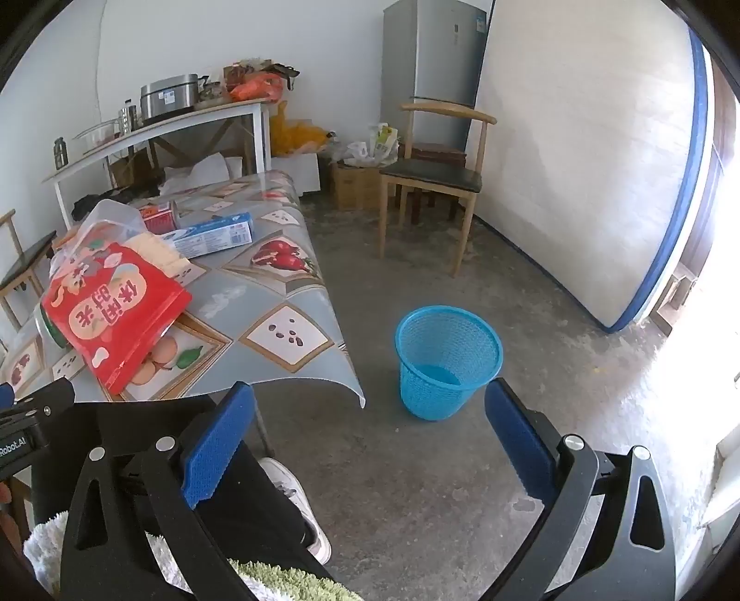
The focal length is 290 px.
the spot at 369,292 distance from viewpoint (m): 1.11
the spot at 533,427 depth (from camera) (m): 0.07
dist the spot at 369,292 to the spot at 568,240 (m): 1.00
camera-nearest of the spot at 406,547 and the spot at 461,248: spot at 406,547
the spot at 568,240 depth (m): 1.10
